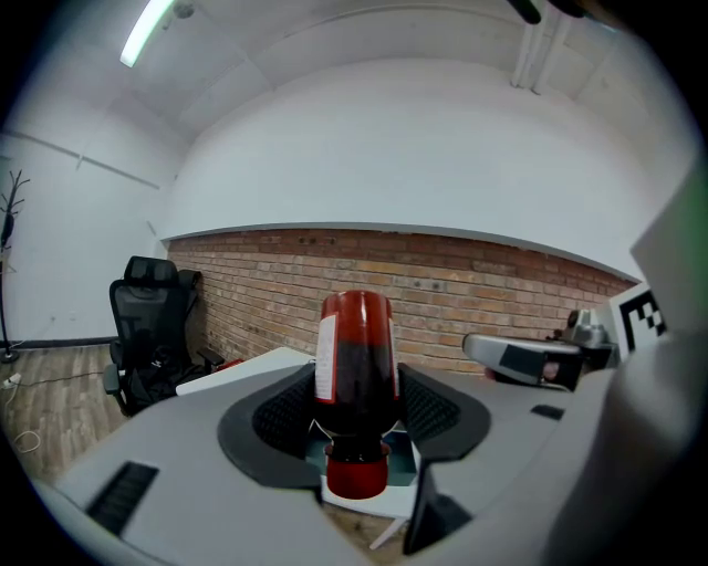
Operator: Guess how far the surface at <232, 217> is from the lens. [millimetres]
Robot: About 930 millimetres.
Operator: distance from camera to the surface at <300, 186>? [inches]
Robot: Roughly 31 inches.
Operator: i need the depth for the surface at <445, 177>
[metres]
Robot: 0.59 metres or so.
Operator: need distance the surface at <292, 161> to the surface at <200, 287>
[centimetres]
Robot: They're about 134 centimetres apart.
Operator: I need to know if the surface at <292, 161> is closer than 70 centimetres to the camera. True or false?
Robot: false
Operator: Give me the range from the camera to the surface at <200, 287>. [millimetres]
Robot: Close to 1214 millimetres.
